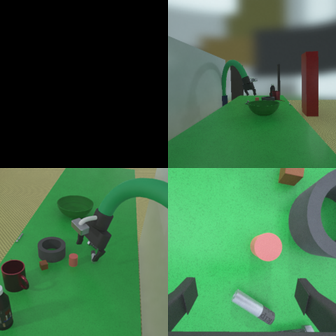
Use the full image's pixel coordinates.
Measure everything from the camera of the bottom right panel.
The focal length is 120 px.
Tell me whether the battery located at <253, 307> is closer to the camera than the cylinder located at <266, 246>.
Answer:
no
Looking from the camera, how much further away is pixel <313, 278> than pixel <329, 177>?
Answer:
roughly 6.0 centimetres
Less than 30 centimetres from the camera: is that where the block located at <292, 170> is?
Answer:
yes
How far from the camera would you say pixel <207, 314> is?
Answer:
roughly 17.7 centimetres
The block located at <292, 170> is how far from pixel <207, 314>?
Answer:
roughly 23.0 centimetres
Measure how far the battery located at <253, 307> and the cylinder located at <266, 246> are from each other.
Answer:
roughly 8.7 centimetres
